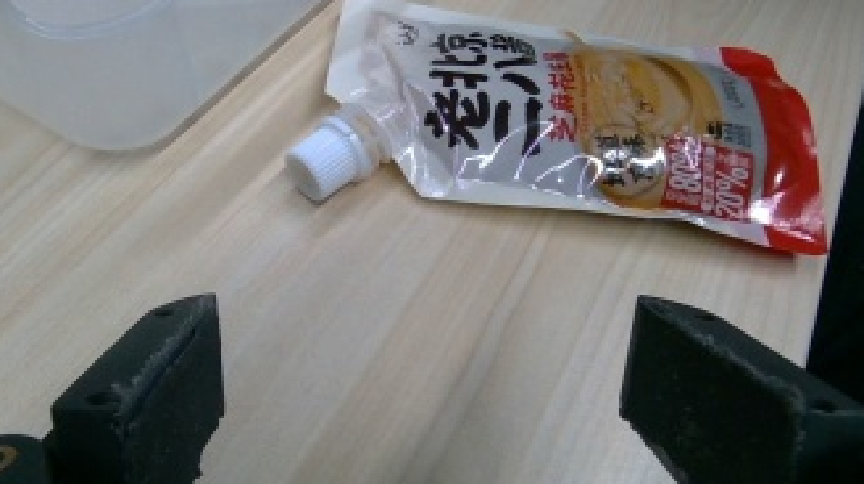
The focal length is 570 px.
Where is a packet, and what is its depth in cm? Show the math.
Pixel: (522, 117)
Opposite edges: (332, 95), (811, 148)
Size in pixels = sqrt((811 - 332)**2 + (148 - 95)**2) = 482 px
True size ~ 15.4 cm
Depth = focal length * true size / size in pixels = 570 * 15.4 / 482 = 18.2 cm
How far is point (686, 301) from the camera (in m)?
0.168
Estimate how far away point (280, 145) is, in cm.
18.3
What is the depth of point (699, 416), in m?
0.079
